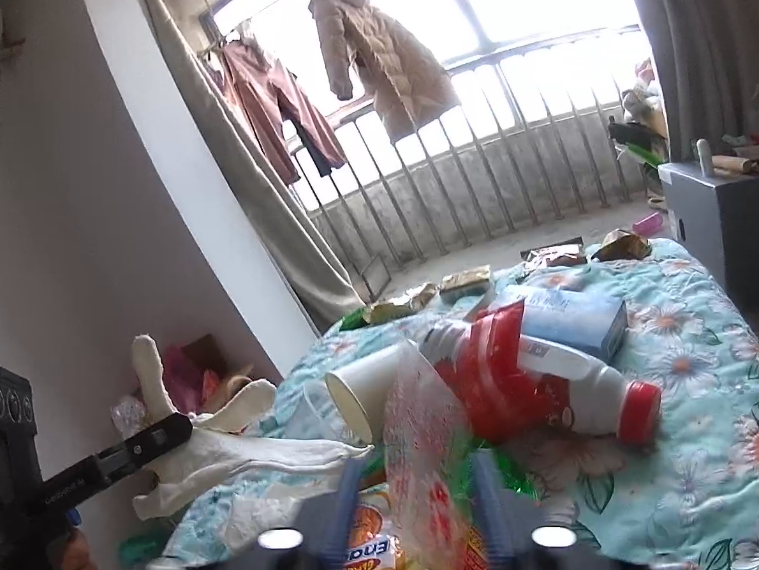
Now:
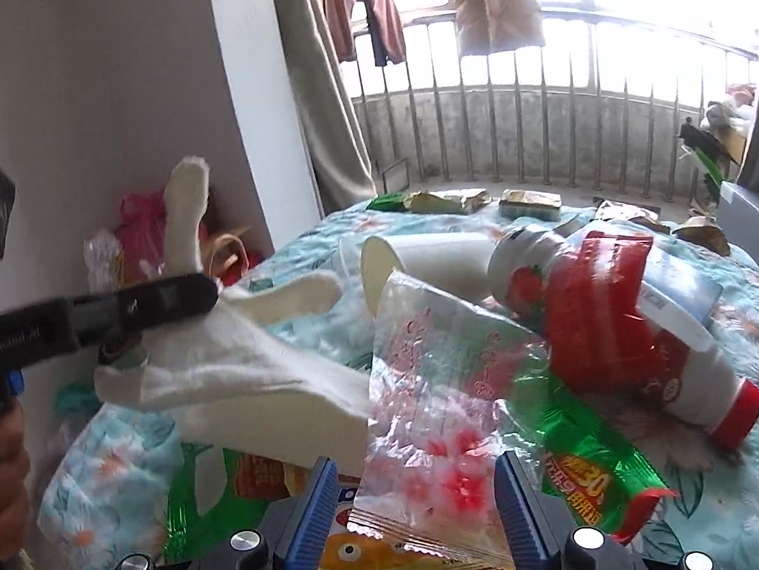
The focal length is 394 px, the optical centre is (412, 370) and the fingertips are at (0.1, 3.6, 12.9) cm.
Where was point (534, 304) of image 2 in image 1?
[452, 386]
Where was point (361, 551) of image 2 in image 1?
out of view
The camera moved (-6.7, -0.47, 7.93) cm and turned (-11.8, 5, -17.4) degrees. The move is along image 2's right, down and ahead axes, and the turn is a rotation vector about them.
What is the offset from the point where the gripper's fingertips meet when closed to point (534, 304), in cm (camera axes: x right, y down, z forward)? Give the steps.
Same point in image 1: (452, 386)
Lens distortion: small
Without the rotation = (452, 386) rotated by (11.8, -5, 17.4) degrees = (424, 312)
Parallax in x = 424 - 534 = -110 px
Pixels from centre = 424 - 412 = 12 px
Depth = (focal length × move right - pixels from centre × move ahead) / parallax = (394 × (-6.7) - 12 × 7.93) / (-110) = (-2639.8 - 95.16) / (-110) = -2734.96 / (-110) = 24.9 cm
Right of the camera ≈ 8.0 cm
Down from the camera ≈ -4.4 cm
Offset = (right, down, depth) - fingertips = (8.0, -4.4, 24.9) - (0.1, 3.6, 12.9) = (7.9, -8.0, 12.0) cm
Would closing now pinch that exact spot? no
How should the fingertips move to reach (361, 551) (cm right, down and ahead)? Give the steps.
Same point in image 1: out of view, so can't triangulate
Depth ≈ 13.8 cm
Right of the camera ≈ -1.9 cm
Down from the camera ≈ 6.9 cm
Offset = (right, down, depth) - fingertips = (-1.9, 6.9, 13.8) - (0.1, 3.6, 12.9) = (-2.0, 3.3, 0.9) cm
Would closing now pinch that exact spot? no
